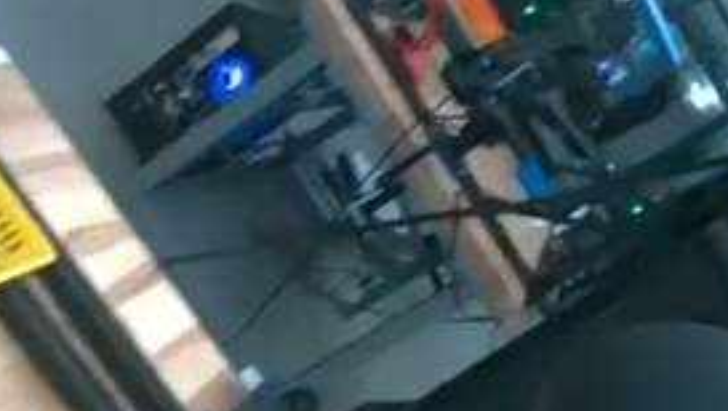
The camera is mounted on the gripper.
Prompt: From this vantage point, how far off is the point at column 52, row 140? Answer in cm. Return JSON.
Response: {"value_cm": 74.1}

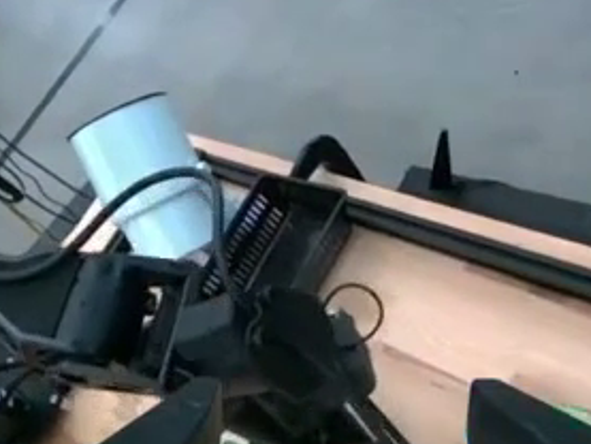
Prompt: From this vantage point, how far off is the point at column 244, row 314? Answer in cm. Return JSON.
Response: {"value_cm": 36.9}

